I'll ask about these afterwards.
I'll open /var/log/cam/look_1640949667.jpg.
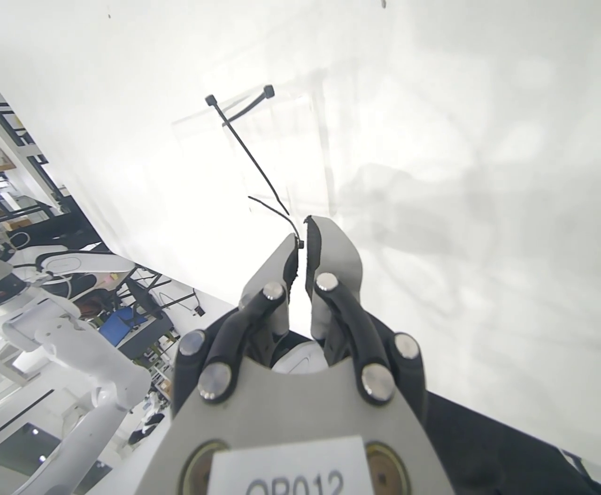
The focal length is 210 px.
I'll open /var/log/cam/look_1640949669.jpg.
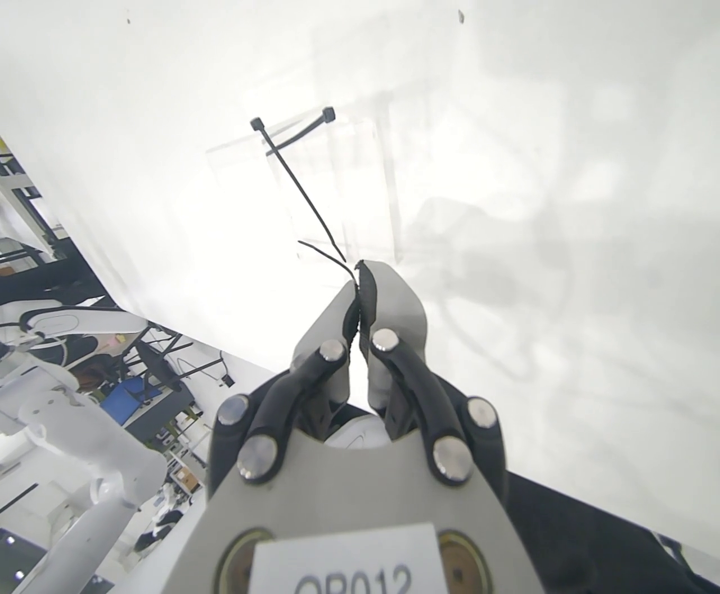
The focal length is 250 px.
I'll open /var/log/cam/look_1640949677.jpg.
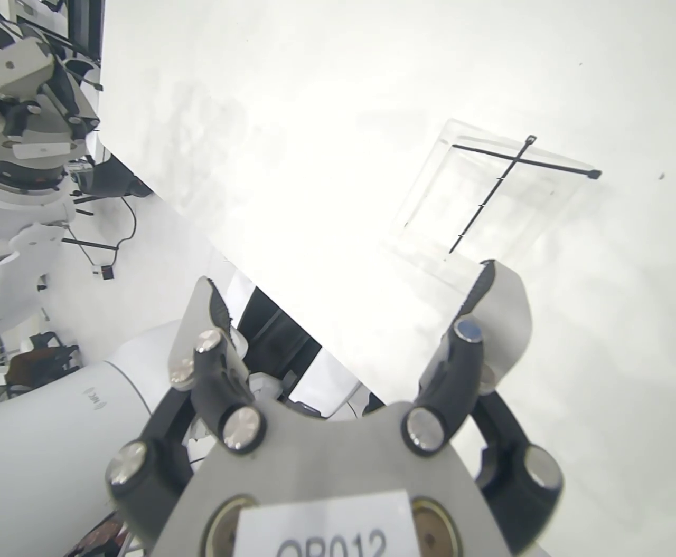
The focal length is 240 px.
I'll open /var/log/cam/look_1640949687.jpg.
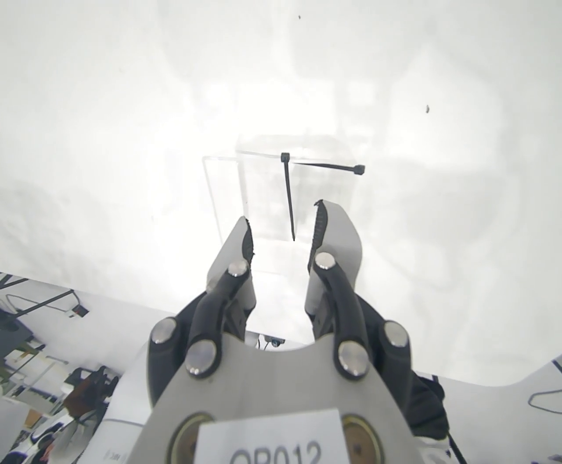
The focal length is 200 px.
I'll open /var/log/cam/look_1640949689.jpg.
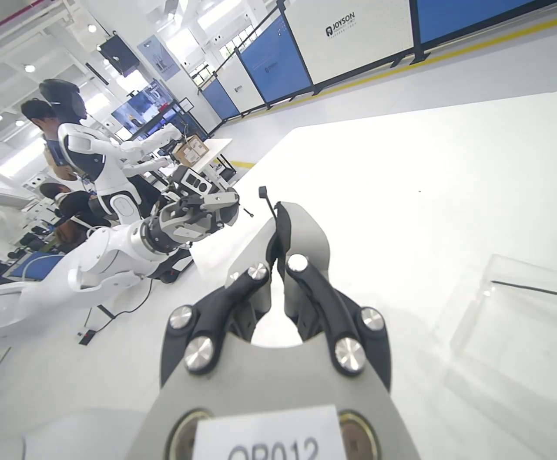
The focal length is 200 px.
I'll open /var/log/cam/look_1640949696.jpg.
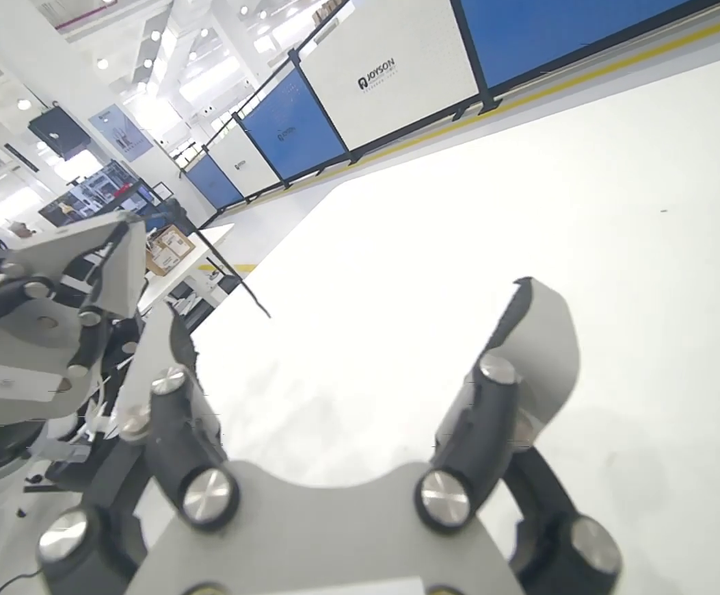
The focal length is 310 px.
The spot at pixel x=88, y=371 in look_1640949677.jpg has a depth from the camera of 363 mm.
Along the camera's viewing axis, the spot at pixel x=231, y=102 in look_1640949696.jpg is 4335 mm out.
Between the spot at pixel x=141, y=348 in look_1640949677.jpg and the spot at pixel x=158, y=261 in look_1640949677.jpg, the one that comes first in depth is the spot at pixel x=141, y=348 in look_1640949677.jpg.
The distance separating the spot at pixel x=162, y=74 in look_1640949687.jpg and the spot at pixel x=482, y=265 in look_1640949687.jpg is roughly 286 mm.
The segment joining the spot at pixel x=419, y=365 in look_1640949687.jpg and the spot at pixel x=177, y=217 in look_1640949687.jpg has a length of 336 mm.
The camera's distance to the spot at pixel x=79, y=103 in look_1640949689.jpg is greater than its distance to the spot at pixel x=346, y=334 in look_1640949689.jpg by 1136 mm.
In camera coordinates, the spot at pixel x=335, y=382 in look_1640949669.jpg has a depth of 82 mm.
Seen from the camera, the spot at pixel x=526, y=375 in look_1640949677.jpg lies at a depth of 203 mm.
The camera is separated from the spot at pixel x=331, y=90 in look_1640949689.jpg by 2304 mm.
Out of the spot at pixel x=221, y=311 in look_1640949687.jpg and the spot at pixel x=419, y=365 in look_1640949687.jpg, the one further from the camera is the spot at pixel x=419, y=365 in look_1640949687.jpg.
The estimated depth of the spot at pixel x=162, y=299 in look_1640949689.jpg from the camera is 1591 mm.
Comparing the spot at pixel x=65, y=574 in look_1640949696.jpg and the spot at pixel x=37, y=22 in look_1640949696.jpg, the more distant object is the spot at pixel x=37, y=22 in look_1640949696.jpg.
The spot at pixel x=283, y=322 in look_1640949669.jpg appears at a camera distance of 281 mm.
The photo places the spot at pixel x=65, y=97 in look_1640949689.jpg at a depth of 1140 mm.
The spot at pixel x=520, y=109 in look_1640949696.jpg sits 1665 mm from the camera.
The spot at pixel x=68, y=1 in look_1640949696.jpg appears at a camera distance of 3025 mm.
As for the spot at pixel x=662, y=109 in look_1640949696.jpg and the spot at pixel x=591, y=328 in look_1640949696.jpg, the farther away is the spot at pixel x=662, y=109 in look_1640949696.jpg.
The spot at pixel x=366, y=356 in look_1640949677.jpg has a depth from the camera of 276 mm.
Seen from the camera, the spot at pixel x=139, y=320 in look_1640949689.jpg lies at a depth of 1574 mm.
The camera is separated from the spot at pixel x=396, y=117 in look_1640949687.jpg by 124 mm.
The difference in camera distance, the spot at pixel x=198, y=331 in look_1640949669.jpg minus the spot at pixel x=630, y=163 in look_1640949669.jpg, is 341 mm.
